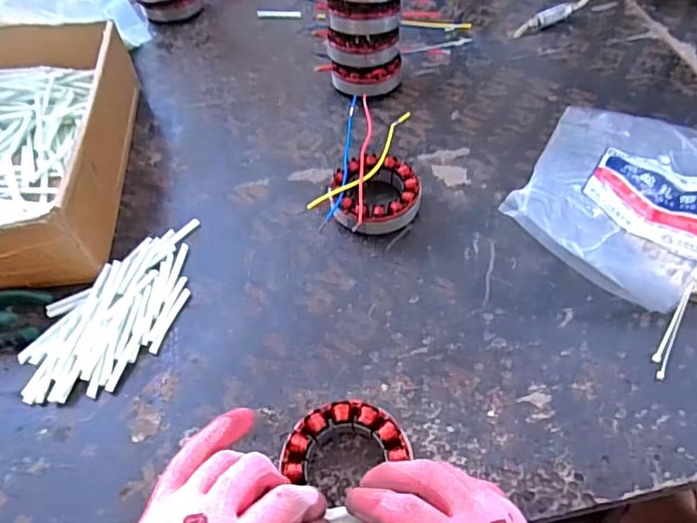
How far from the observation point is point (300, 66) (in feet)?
2.20

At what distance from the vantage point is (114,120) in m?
0.54

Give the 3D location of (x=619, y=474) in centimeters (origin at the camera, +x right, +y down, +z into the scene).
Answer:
(18.6, 14.6, 34.6)

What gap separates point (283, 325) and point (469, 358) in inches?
6.20

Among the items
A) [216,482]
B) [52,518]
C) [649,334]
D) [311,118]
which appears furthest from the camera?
[311,118]

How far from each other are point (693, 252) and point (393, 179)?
275 mm

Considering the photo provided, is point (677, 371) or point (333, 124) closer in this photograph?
point (677, 371)

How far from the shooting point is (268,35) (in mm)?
720

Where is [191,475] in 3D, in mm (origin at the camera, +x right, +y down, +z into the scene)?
(-85, 117, 285)

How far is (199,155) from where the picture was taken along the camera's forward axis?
1.902 ft

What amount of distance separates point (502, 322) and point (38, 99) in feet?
1.81

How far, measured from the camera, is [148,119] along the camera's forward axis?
62.3cm

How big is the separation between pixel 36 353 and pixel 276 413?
20.4 centimetres

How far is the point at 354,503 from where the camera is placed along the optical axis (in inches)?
11.84

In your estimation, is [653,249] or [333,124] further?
[333,124]

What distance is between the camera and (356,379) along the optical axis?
0.41 meters

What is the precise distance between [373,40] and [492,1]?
0.896ft

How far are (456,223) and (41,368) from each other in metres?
0.38

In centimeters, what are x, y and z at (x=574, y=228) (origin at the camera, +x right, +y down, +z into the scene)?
(18.8, -2.8, 41.9)

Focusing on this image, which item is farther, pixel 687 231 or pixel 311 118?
pixel 311 118

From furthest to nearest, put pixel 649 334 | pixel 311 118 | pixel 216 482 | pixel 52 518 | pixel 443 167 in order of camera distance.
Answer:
pixel 311 118
pixel 443 167
pixel 649 334
pixel 52 518
pixel 216 482

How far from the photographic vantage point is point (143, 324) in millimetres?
440

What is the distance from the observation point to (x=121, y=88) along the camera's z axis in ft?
1.87
